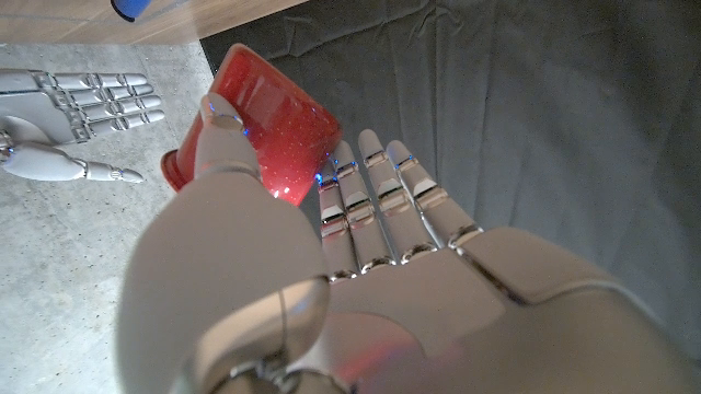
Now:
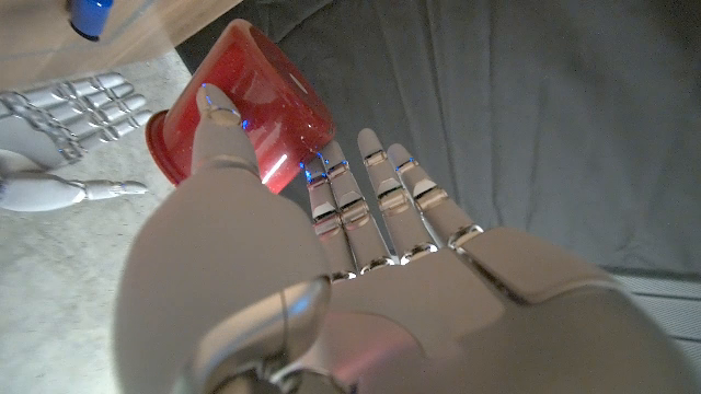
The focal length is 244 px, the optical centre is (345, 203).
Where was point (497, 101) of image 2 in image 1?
[487, 151]
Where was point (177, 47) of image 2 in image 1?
[202, 40]
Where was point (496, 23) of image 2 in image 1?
[493, 83]
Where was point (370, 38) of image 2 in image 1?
[382, 71]
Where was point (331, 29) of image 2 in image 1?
[348, 55]
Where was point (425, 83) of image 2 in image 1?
[425, 121]
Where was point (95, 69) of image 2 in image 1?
[119, 43]
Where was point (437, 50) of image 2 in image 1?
[439, 95]
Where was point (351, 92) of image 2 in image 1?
[356, 115]
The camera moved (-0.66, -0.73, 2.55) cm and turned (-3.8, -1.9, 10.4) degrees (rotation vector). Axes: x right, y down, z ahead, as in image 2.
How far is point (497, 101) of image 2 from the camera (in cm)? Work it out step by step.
Same point in image 1: (487, 151)
Lens distortion: small, but non-square pixels can throw off triangulation
Depth ≈ 53.5 cm
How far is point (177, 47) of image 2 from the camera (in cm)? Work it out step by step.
Same point in image 1: (202, 40)
Lens distortion: small, but non-square pixels can throw off triangulation
Depth ≈ 80.0 cm
